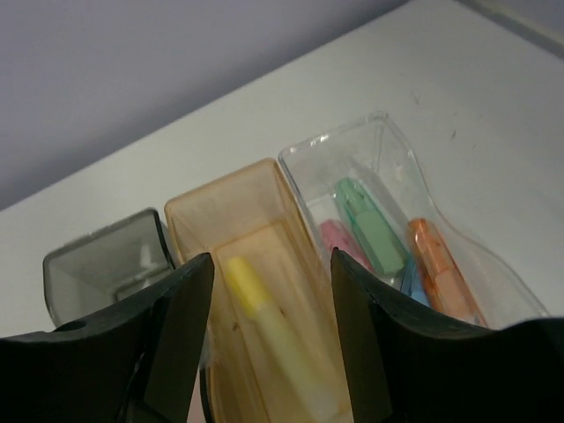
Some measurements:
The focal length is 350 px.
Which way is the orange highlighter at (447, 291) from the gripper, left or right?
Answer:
right
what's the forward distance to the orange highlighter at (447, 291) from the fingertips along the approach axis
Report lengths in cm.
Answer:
1.5
